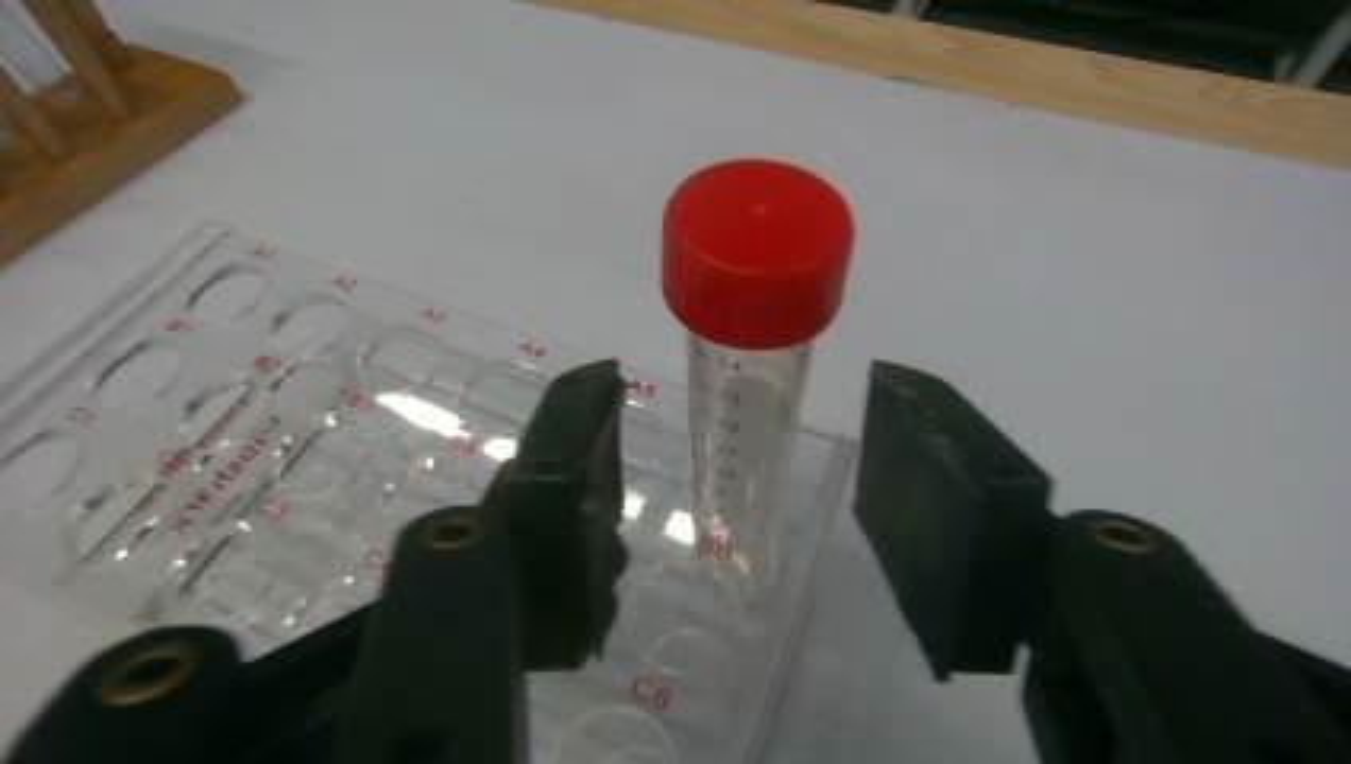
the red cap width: 0.02 metres
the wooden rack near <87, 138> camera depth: 0.28 metres
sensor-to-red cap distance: 0.07 metres
